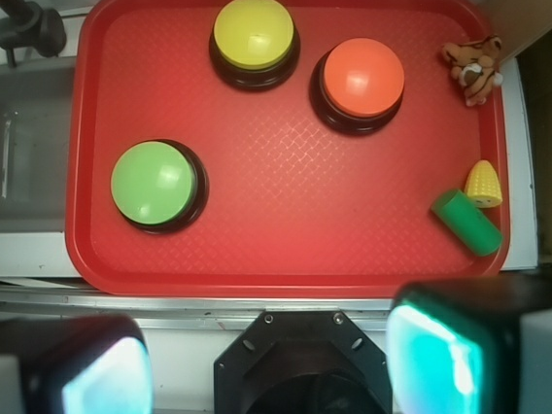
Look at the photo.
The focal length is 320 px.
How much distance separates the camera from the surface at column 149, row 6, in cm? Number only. 32
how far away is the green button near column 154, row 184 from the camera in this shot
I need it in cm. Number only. 26
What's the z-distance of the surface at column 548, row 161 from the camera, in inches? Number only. 12
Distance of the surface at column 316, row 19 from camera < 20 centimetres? no
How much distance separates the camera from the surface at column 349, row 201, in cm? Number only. 30
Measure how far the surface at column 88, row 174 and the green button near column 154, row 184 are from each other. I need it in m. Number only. 0.08
